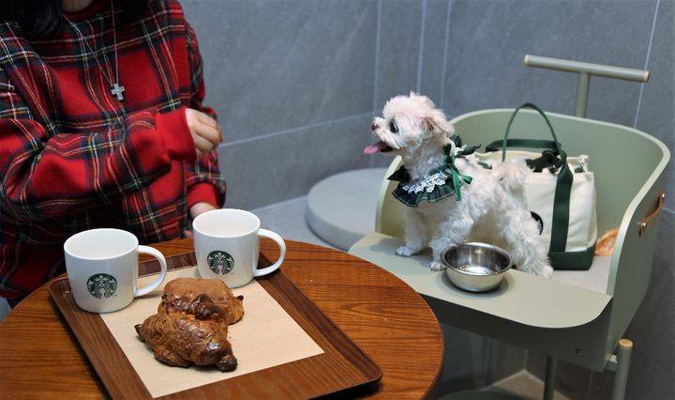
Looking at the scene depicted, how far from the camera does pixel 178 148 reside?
950 millimetres

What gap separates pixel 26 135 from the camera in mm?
923

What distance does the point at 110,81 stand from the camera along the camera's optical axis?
1.07 m

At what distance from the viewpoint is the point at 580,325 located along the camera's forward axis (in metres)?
0.95

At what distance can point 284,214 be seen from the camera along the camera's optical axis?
1931 millimetres

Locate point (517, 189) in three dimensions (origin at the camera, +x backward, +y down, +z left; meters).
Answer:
(-1.14, -0.02, -0.29)

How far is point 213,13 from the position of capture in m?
1.67

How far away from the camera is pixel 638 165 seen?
1272 mm

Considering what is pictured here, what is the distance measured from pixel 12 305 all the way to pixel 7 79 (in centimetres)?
38

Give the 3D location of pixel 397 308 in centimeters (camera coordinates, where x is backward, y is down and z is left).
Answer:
(-84, 13, -7)

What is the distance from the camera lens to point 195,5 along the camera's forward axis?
1635mm

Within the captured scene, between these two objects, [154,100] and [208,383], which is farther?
[154,100]

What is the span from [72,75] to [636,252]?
91 cm

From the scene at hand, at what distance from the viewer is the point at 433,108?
40.9 inches

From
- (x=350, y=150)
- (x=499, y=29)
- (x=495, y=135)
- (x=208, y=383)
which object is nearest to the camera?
(x=208, y=383)

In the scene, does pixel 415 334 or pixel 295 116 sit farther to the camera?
pixel 295 116

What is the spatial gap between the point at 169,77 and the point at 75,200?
28 centimetres

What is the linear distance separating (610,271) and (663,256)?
550mm

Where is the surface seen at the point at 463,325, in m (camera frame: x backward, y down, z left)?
(-1.04, 0.18, -0.18)

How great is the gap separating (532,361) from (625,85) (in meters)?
0.77

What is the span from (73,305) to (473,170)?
61cm

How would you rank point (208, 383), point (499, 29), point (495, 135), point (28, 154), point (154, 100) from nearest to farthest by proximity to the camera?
point (208, 383)
point (28, 154)
point (154, 100)
point (495, 135)
point (499, 29)

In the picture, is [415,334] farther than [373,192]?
No
